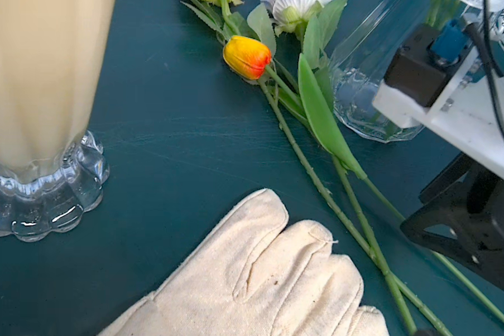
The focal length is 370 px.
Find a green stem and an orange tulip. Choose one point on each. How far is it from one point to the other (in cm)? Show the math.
Green stem: pixel (344, 178), depth ≈ 31.5 cm
Orange tulip: pixel (247, 54), depth ≈ 33.7 cm
Difference across the image ≈ 12.8 cm
Depth difference = 33.7 - 31.5 = 2.2 cm
Straight-line distance = √(difference across the image² + depth difference²) = √(12.8² + 2.2²) = 13.0 cm
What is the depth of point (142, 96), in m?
0.309
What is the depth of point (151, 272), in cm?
23.7
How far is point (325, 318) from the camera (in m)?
0.243
